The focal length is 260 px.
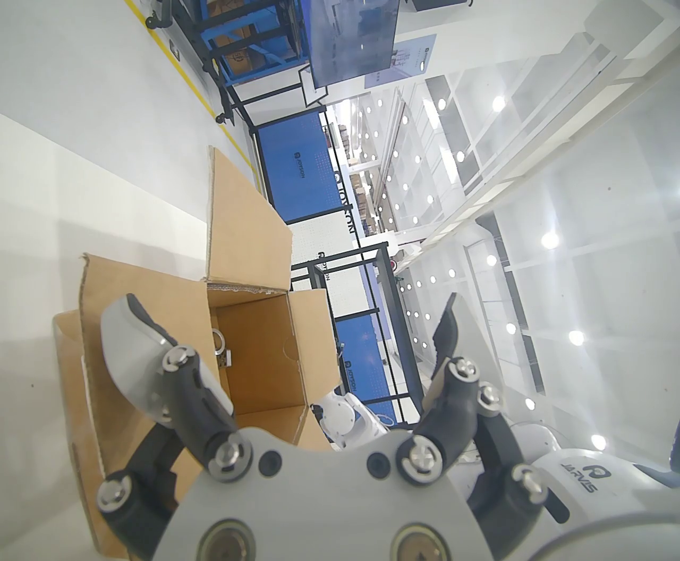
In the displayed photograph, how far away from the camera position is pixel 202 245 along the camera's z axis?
51.7 cm

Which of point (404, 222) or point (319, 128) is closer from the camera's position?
point (319, 128)

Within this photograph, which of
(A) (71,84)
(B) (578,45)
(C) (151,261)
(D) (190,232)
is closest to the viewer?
(C) (151,261)

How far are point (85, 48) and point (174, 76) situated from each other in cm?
86.8

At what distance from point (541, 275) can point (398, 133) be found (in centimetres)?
373.7

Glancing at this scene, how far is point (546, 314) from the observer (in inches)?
159.31

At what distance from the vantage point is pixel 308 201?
3287mm

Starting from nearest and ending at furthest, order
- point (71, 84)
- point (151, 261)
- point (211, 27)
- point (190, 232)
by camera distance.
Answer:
point (151, 261), point (190, 232), point (71, 84), point (211, 27)

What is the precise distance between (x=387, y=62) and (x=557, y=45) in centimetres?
253.0

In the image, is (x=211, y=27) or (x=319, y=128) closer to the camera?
(x=211, y=27)

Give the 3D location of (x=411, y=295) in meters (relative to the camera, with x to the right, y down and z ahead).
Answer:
(2.163, 0.252, 6.311)

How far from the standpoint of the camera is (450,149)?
4.660 meters

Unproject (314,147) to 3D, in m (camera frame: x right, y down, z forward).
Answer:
(-0.140, -1.801, 3.311)

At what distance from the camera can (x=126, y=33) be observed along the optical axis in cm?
124.8

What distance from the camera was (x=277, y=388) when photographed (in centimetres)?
46.1

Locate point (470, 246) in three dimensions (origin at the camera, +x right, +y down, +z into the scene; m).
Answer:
(2.979, -0.790, 5.117)

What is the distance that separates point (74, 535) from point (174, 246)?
1.230 feet

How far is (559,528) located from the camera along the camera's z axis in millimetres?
290

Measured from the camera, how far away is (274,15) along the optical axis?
1970mm

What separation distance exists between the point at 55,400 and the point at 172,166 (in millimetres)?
1674

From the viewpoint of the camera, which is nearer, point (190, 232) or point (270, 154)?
point (190, 232)

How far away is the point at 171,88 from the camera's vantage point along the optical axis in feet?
5.370

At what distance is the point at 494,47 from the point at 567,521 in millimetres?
4420
